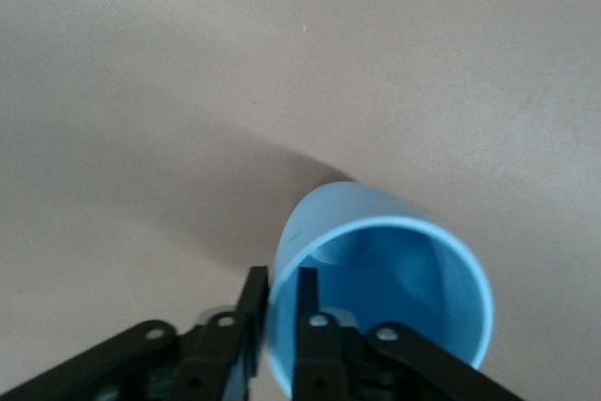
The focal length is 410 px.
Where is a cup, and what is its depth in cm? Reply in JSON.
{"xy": [390, 265], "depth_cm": 21.3}
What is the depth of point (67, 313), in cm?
24.0
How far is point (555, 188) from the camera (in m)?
0.229
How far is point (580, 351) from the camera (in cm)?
24.6
